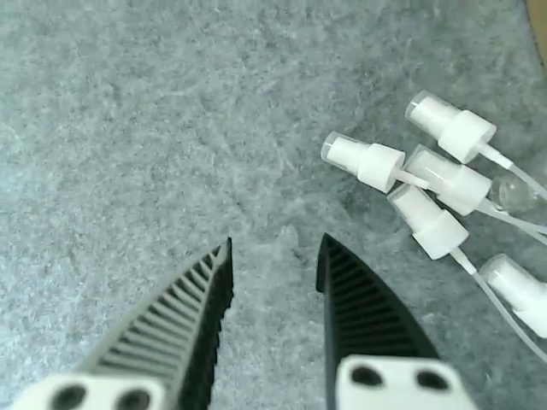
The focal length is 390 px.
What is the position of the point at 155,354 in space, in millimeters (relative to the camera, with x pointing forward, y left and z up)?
(84, 24, -33)

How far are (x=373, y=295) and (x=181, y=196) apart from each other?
0.14 m

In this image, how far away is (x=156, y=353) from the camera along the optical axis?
0.08 m

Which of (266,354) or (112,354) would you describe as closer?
(112,354)

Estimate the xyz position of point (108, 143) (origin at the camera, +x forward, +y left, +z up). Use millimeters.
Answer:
(230, 94, 35)

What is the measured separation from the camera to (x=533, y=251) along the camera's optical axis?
203mm

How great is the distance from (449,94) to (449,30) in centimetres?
3.3

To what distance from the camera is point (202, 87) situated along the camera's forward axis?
22.4 centimetres

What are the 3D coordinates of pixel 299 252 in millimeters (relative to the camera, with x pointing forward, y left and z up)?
(216, -18, -27)

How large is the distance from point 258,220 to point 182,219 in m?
0.04

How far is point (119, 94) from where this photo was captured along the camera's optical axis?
231 millimetres

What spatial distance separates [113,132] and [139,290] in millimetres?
94

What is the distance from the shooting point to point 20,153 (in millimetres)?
234

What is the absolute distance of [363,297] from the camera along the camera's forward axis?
0.334 feet

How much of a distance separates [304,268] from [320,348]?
0.144 feet

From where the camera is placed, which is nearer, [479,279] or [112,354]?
[112,354]

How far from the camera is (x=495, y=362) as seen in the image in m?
0.21

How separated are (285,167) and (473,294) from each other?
4.78 inches

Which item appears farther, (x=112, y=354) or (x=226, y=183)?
(x=226, y=183)

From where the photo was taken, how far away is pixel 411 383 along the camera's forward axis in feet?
0.24

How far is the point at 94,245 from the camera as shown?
0.23 metres
